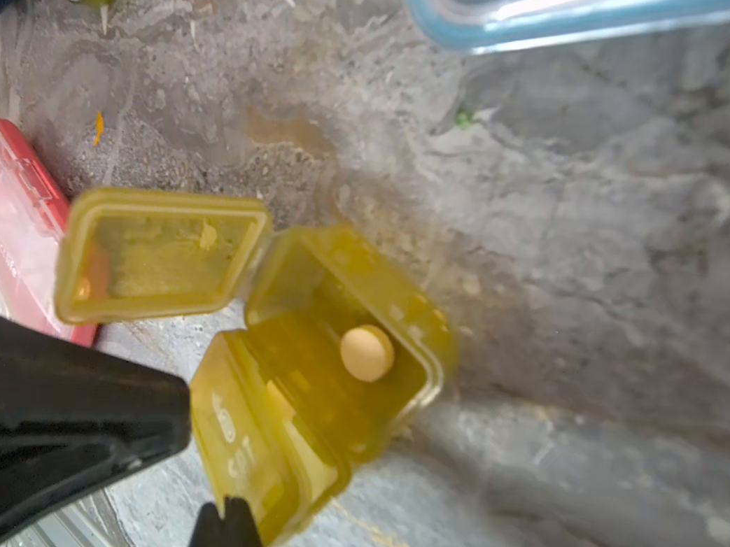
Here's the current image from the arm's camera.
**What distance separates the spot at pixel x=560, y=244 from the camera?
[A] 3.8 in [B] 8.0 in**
A

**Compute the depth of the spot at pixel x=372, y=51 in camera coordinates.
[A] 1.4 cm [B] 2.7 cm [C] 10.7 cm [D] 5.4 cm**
C

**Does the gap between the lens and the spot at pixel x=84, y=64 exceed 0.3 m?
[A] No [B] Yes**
A

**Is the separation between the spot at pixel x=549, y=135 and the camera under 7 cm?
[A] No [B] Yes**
A

